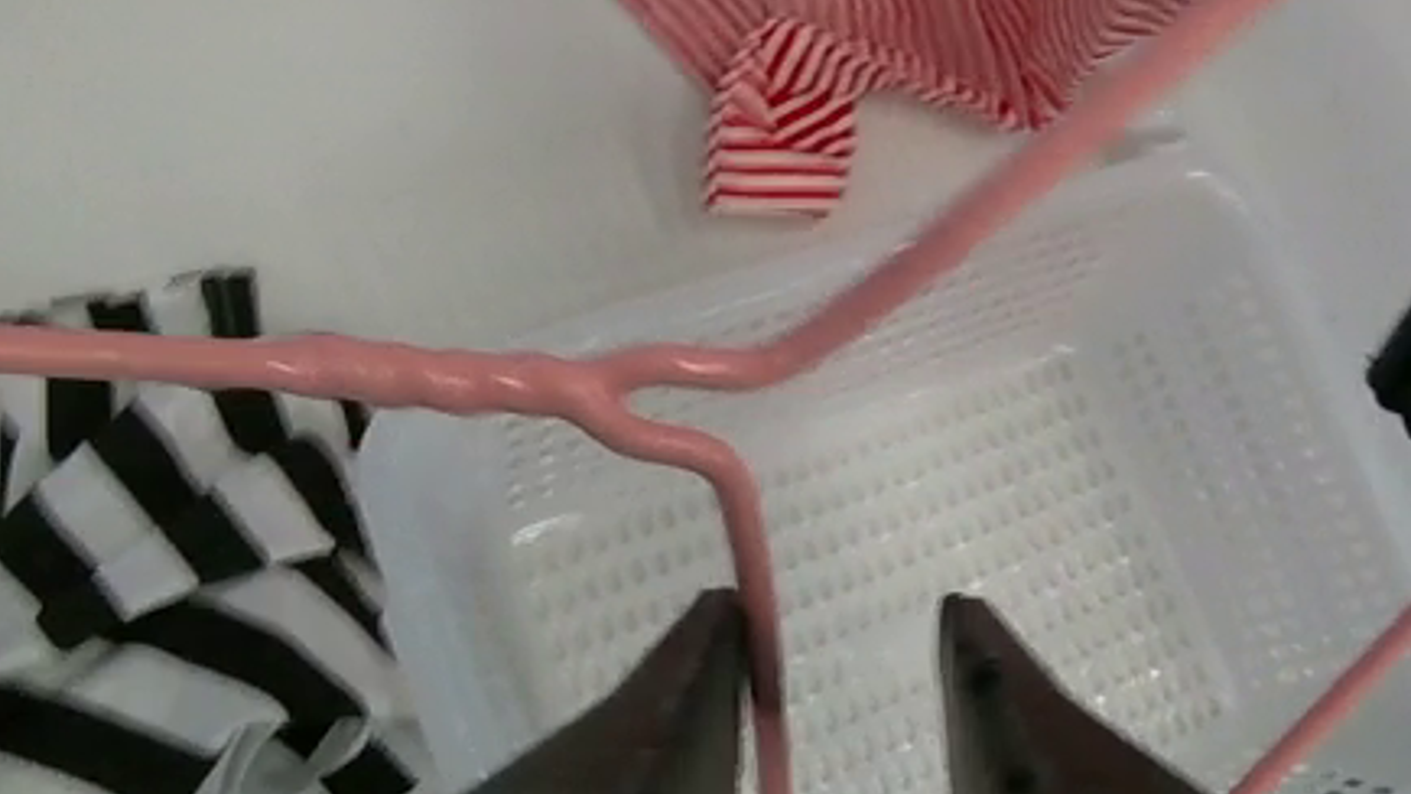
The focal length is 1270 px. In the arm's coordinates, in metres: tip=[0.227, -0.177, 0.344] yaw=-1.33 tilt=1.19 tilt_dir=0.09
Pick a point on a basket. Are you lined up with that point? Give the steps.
Basket: pixel (1100, 437)
Going straight down, the gripper lands at: (530, 756)
Offset right in the image ≈ 0.233 m
Offset up in the image ≈ 0.143 m
Image right, in the arm's axes = (cos(yaw), sin(yaw)) = (cos(-1.33), sin(-1.33)) = (0.238, -0.971)
Image up, in the arm's axes = (-sin(yaw), cos(yaw)) = (0.971, 0.238)
Move = offset right × image right + offset up × image up = 0.233 × (0.238, -0.971) + 0.143 × (0.971, 0.238) = (0.194, -0.192) m
New position = tip + move = (0.227, -0.177) + (0.194, -0.192) = (0.421, -0.369) m
Length of the move = √(0.194² + (-0.192)²) = 0.273 m
Lined up (within 0.02 m)? 0.273 ≥ 0.02, so no
